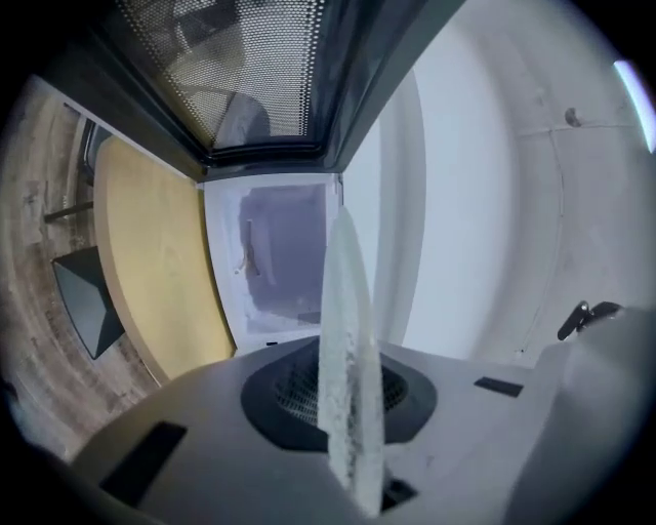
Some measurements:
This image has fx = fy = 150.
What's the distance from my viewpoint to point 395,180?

74.5 cm

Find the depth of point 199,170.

15.0 cm

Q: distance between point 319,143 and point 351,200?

58.4 cm

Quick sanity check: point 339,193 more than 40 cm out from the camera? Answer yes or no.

no

